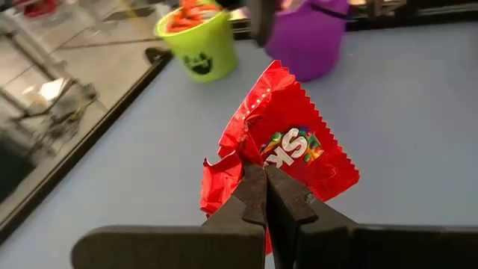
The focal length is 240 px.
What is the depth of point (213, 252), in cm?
3.5
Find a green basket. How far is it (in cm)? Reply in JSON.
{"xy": [202, 45], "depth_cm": 42.7}
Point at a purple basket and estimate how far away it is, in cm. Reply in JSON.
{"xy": [302, 45], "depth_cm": 33.9}
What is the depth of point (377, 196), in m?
0.25
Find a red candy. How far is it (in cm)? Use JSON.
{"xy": [278, 134], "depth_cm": 13.0}
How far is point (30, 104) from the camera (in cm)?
259.5
